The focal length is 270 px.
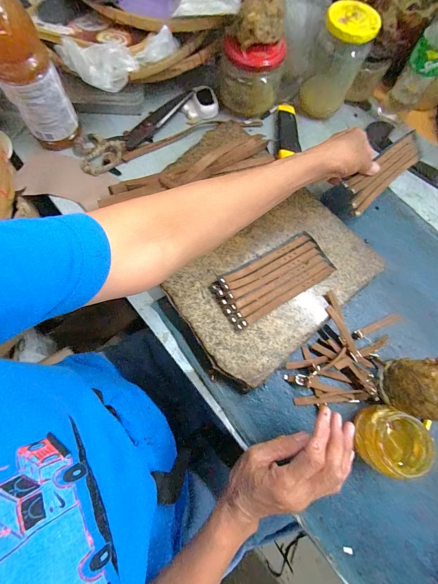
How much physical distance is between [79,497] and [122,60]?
478mm

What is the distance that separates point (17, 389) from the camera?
198 millimetres

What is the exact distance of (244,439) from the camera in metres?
0.324

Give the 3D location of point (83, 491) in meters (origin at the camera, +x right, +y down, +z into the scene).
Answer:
(-0.106, 0.157, 0.215)

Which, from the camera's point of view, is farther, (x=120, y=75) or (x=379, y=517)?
(x=120, y=75)

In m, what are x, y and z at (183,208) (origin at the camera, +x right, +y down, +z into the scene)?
(-0.032, -0.076, 0.248)

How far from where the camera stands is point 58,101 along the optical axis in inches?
14.53

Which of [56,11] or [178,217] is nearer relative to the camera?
[178,217]

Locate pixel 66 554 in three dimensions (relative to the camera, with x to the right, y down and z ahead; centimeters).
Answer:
(-10.5, 18.2, 18.9)

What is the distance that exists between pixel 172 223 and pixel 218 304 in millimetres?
132

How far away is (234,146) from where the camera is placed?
0.388 metres

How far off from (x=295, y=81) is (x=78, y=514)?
2.080ft

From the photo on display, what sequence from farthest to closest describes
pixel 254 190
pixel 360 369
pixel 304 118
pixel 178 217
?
pixel 304 118 > pixel 360 369 > pixel 254 190 > pixel 178 217

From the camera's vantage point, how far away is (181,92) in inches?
18.08

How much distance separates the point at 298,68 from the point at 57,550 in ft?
2.162

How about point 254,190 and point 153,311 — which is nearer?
point 254,190

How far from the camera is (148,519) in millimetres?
293

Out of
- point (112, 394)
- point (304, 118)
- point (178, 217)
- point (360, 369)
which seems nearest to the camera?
point (178, 217)

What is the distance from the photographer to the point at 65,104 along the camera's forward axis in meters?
0.384

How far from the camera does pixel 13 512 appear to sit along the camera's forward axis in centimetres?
17.2

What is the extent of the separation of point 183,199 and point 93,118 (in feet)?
1.096

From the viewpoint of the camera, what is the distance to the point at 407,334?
1.203ft

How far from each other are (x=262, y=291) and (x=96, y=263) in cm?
20.8
